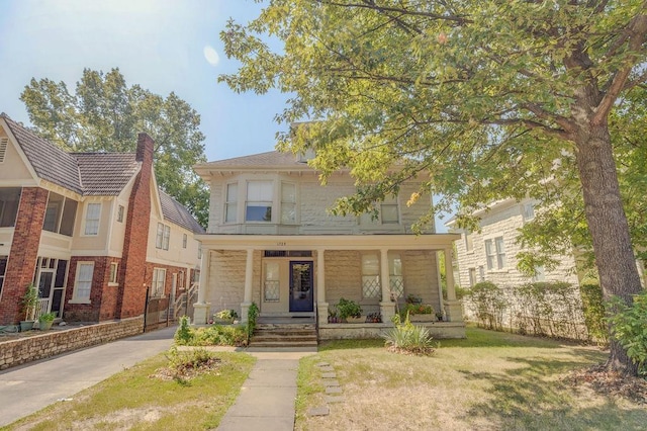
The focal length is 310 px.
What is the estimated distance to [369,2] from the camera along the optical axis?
21.8ft

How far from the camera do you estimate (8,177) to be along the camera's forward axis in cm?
1274

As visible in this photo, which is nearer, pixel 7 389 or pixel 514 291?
pixel 7 389

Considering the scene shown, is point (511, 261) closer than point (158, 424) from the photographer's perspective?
No

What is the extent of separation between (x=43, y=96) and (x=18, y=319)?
78.1 feet

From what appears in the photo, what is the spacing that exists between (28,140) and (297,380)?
15615 mm

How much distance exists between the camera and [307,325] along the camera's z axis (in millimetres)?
11273

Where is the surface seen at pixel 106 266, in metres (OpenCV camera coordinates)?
(-9.81, 2.31, 14.12)

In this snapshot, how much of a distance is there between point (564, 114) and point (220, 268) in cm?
1254

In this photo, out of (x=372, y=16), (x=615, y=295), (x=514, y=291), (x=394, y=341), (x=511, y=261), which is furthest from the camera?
(x=511, y=261)

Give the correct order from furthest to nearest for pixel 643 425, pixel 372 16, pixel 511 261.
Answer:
pixel 511 261 > pixel 372 16 > pixel 643 425

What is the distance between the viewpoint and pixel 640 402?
5117 mm

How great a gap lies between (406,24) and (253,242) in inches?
337

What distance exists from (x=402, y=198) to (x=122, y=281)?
13.8 m

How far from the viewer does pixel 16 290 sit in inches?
455

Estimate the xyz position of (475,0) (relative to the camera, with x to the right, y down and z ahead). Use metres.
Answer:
(3.21, -4.53, 6.58)

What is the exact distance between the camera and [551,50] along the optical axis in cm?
589

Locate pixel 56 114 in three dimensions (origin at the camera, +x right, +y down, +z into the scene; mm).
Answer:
(-22949, -8633, 26781)

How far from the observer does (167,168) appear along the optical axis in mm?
29375

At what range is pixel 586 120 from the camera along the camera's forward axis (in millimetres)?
6637

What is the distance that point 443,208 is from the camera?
11078 millimetres

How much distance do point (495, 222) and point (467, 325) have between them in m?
5.84
